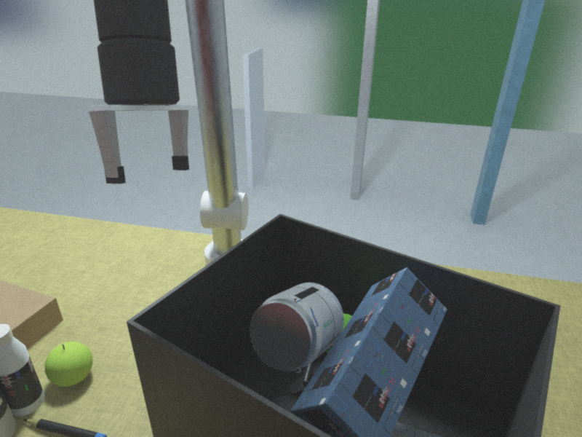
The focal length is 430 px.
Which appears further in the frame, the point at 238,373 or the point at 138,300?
the point at 138,300

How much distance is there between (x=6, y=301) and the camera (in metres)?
0.747

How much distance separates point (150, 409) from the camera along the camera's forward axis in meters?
0.535

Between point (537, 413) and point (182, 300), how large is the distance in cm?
39.4

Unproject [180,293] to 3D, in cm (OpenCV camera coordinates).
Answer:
(-13.7, 9.3, 52.7)

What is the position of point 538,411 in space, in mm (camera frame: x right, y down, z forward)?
(219, 171, 377)

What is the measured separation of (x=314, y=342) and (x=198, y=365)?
0.129 meters

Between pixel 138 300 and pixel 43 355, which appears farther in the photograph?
pixel 138 300

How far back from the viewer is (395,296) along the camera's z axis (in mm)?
505

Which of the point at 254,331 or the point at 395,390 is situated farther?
the point at 254,331

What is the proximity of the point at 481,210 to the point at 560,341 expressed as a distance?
204.5 cm

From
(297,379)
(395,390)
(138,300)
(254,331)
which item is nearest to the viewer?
(395,390)

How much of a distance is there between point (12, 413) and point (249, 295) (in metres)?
0.374

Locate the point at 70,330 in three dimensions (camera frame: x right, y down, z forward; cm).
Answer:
(-39.4, 19.9, 76.2)

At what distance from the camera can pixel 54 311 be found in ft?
2.491

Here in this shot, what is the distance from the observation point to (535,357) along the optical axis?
0.536m

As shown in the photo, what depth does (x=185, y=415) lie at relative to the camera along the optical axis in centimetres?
48.6

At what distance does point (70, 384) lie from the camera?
2.094 feet

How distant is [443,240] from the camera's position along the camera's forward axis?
8.291 feet

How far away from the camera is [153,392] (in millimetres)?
508

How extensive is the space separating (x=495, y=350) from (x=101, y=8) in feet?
2.024

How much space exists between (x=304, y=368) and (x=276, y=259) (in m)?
0.182

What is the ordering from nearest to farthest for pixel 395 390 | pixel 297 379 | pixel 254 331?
1. pixel 395 390
2. pixel 254 331
3. pixel 297 379
